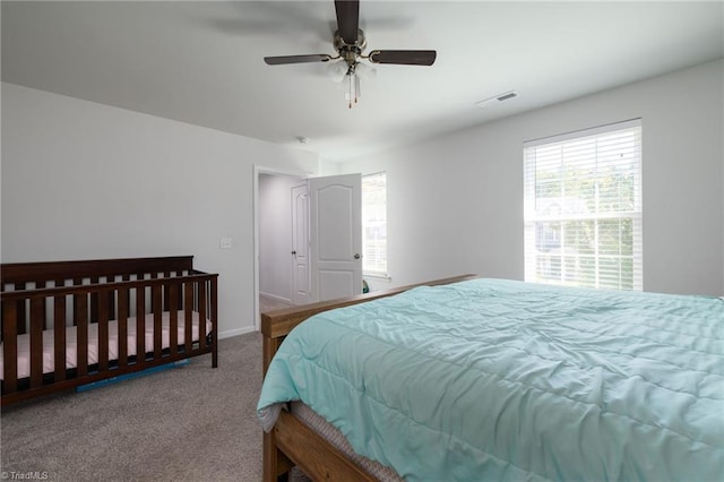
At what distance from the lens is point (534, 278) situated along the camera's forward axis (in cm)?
311

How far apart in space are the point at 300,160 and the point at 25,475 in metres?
3.79

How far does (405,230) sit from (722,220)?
2.90m

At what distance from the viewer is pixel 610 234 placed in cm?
268

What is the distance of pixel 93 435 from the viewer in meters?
1.75

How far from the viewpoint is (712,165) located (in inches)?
87.7

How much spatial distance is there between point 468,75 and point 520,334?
2107 millimetres

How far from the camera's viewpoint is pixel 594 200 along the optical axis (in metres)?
2.75

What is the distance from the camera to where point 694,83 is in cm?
228

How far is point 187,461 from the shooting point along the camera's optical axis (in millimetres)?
1554

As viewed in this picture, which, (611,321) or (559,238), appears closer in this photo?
(611,321)

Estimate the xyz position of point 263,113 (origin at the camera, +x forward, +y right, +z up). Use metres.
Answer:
(3.06, -1.01, 1.30)

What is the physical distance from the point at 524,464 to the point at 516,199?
9.88ft

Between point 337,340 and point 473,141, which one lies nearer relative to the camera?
point 337,340

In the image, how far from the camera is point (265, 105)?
288cm

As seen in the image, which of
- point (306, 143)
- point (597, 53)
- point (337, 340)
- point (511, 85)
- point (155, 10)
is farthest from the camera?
point (306, 143)

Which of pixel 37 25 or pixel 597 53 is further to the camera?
pixel 597 53

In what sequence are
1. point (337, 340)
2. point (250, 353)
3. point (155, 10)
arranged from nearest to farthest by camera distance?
point (337, 340) < point (155, 10) < point (250, 353)

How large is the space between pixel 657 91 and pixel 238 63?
332 cm

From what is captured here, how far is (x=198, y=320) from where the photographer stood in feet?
8.77

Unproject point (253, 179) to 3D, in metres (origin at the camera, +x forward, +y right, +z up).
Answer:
(3.84, -1.39, 0.79)

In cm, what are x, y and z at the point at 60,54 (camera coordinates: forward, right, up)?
(205, -207, 128)

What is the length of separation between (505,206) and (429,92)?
1.49m
